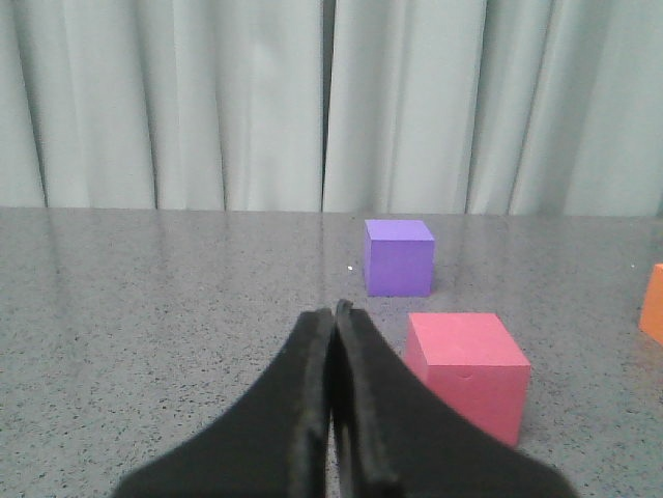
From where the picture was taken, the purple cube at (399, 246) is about 47.9 cm away.
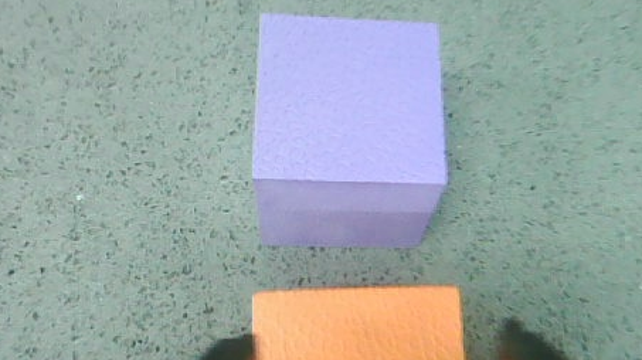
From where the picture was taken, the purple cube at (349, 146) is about 20.6 cm away.
